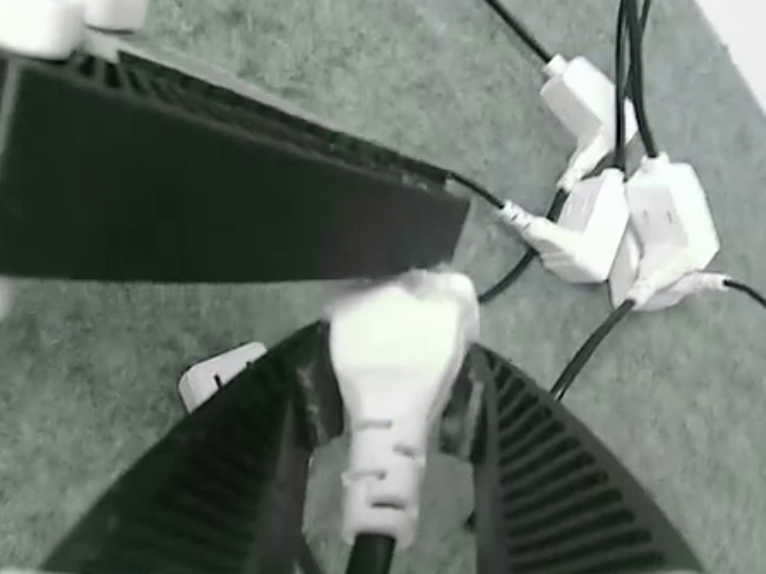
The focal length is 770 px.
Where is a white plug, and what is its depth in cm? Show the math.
Position in the image: (388, 413)
Opposite edges: (404, 280), (404, 547)
Span in the image = 547 - 280 = 267 px
Physical span ~ 4.1 cm
Distance from the camera = focal length * physical span / span in the image = 770 * 4.1 / 267 = 11.8 cm
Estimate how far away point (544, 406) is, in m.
0.111
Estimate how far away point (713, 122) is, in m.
0.476
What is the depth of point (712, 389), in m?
0.401
